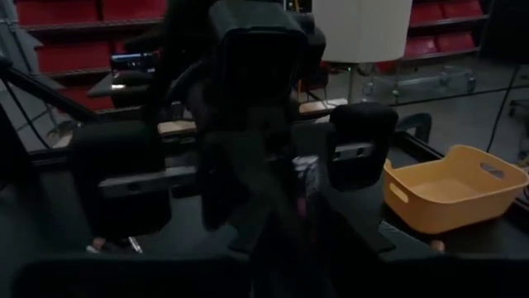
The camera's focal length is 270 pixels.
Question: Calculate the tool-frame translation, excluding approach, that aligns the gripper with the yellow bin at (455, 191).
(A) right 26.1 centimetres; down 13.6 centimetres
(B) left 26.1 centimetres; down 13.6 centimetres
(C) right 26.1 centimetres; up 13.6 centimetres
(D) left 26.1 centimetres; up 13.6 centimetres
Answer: A

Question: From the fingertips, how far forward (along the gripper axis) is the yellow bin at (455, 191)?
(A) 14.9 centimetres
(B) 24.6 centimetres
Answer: B

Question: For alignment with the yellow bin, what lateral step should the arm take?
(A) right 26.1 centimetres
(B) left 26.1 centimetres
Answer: A

